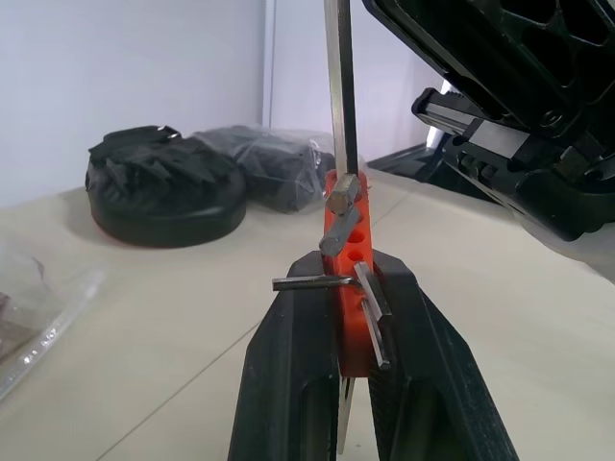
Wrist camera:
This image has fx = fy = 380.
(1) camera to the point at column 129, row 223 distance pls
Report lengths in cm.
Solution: 41.8cm
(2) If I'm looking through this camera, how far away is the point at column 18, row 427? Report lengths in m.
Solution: 0.235m
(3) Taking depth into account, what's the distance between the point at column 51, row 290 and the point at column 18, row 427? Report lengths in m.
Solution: 0.117m
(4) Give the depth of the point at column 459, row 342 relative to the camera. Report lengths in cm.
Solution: 6.5cm
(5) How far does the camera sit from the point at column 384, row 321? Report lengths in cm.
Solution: 6.7cm
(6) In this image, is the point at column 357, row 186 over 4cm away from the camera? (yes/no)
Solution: yes
